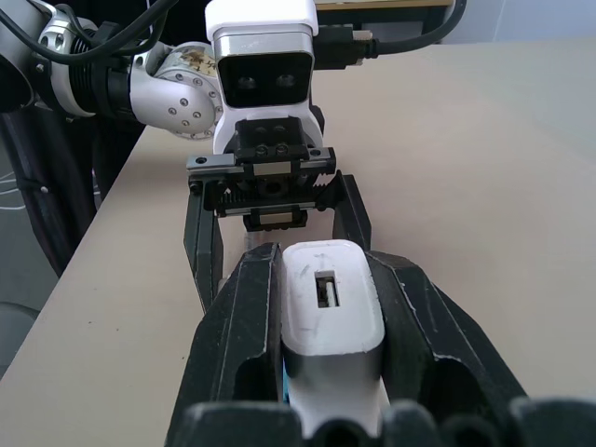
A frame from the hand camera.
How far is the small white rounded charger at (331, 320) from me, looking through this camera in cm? 8
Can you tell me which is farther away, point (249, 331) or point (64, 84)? point (64, 84)
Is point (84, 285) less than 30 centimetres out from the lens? yes
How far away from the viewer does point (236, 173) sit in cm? 18
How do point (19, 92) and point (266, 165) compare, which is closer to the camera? point (266, 165)
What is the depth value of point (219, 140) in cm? 20
